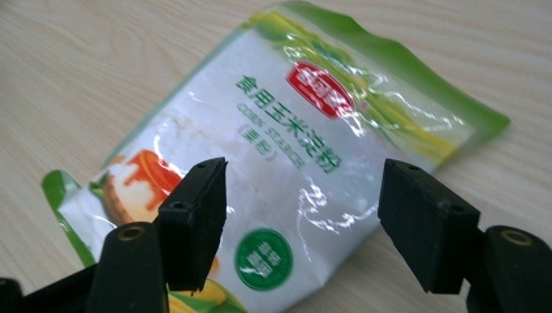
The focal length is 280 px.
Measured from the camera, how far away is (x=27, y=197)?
19.9 cm

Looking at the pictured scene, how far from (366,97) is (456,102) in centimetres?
5.1

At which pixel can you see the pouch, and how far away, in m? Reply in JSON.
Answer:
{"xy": [306, 157], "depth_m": 0.137}

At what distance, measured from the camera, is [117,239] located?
0.06 meters

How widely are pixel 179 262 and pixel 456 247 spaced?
0.07 metres

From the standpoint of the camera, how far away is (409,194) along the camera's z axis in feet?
0.26

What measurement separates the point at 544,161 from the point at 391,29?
0.11 m

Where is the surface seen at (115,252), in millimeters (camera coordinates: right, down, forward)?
(-35, 21, 61)

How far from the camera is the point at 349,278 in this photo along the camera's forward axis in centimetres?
14.0

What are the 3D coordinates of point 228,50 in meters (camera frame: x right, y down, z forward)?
(-0.027, -0.060, 0.160)

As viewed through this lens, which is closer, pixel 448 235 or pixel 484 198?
pixel 448 235

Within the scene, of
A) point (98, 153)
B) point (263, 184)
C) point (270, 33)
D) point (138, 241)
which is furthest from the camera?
point (98, 153)

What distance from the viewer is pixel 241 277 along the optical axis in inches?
4.94

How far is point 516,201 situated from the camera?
0.446ft

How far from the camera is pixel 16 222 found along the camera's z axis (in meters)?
0.19

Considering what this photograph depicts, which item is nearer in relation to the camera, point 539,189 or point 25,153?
point 539,189

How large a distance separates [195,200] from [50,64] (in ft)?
0.84

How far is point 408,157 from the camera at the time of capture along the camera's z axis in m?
0.14
